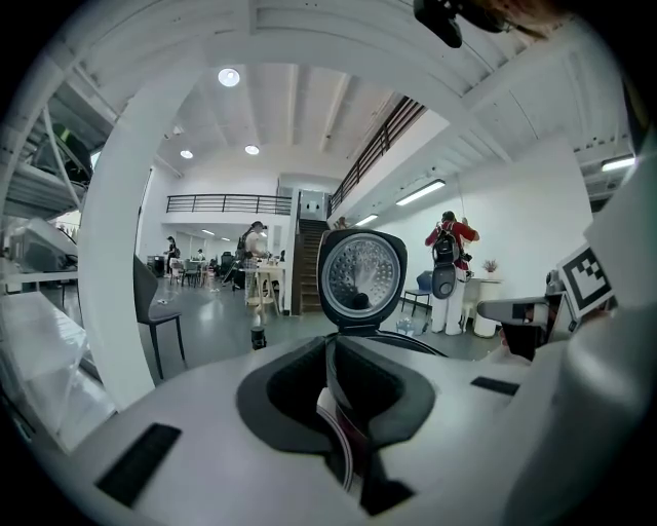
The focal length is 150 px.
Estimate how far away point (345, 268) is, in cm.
40.4
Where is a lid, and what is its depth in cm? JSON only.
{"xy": [361, 274], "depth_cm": 41.8}
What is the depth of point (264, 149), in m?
5.153
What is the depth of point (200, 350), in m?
1.080
